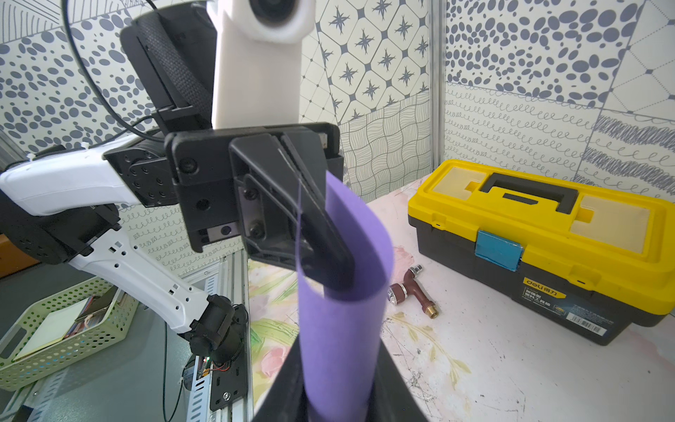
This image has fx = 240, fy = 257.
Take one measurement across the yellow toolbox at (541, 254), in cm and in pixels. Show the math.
Actual size ≈ 22.1 cm
Edges: (531, 308), (556, 179)
Apparent size = sqrt((556 - 531)^2 + (308 - 179)^2) = 131 px
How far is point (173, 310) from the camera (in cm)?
41.8
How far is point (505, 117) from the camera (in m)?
0.580
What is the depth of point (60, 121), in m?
0.494
